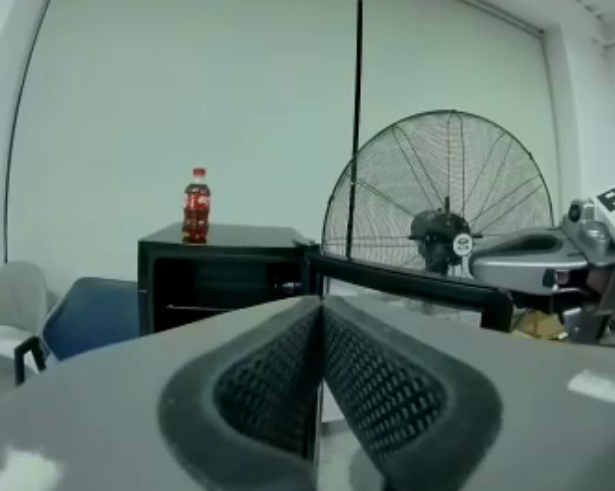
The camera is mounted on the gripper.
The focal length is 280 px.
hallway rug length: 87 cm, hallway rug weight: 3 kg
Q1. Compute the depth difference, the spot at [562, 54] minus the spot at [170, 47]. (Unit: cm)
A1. 39.8 centimeters.

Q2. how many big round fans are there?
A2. just one

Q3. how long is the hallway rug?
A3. the hallway rug is 87 cm long.

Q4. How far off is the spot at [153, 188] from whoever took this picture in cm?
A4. 114.7 centimeters.

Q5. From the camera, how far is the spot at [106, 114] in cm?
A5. 102.5 centimeters.

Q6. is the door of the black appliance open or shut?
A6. it's open, so you can see inside.

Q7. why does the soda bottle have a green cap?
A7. it doesn't, the bottle's cap is red.

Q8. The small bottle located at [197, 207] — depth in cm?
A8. 61.6 centimeters.

